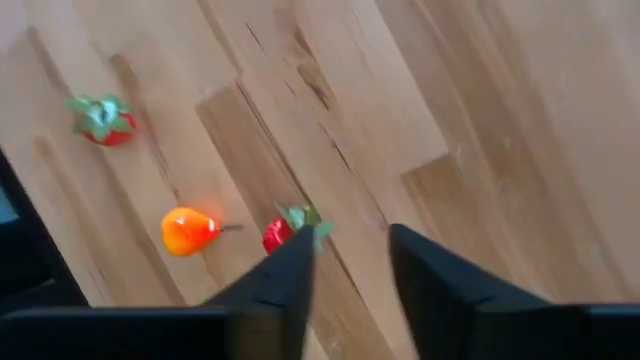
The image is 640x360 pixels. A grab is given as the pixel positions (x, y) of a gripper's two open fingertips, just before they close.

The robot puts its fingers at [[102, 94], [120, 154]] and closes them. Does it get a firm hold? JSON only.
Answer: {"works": true}

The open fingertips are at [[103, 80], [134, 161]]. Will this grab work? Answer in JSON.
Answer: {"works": true}

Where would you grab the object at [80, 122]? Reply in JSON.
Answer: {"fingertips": [[107, 74], [127, 169]]}

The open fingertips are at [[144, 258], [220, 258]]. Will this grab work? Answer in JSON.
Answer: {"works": false, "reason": "slips"}

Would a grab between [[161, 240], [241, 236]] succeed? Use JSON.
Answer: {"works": true}

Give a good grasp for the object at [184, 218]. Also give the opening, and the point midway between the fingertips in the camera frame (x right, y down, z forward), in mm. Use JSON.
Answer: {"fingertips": [[183, 192], [208, 261]], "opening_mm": 50, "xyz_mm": [-89, 32, 219]}

